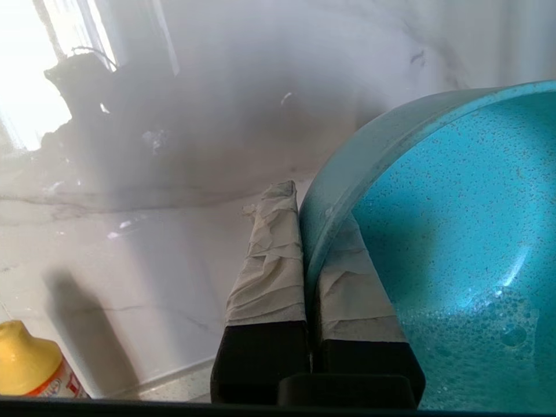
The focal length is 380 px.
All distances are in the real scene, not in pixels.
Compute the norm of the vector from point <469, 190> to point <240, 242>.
~12 inches.
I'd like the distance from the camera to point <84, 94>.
~13 inches.
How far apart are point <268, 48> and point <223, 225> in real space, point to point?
~8 inches.
